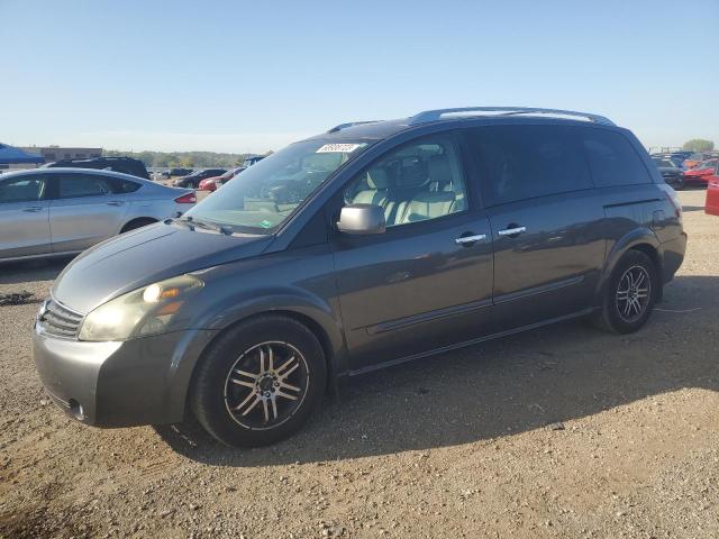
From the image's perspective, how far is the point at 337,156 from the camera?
151 inches

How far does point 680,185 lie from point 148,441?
26.1 m

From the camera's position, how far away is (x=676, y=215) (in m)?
5.19

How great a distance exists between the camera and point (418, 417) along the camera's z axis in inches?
140

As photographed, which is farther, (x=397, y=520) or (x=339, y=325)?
(x=339, y=325)

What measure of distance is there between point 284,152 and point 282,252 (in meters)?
1.43

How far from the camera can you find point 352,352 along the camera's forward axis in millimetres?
3516

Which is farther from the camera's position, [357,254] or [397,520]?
[357,254]

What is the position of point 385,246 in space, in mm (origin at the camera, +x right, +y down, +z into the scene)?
(163, -143, 3566)

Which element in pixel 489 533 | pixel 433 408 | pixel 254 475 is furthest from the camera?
pixel 433 408

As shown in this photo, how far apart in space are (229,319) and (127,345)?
515mm

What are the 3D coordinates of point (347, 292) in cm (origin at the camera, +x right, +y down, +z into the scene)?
(-7, 14, 342)

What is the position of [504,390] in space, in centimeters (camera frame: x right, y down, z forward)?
(99, 82, 393)

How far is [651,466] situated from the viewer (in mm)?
3000

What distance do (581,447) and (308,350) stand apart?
162 centimetres

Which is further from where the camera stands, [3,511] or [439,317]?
[439,317]

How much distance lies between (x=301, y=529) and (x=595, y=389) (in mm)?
2342

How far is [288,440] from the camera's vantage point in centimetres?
333

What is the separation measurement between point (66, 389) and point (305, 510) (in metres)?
1.40

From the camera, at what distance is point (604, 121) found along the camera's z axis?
16.8 ft

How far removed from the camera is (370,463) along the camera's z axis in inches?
121

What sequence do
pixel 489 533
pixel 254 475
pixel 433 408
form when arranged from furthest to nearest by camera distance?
pixel 433 408
pixel 254 475
pixel 489 533

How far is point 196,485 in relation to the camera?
292cm
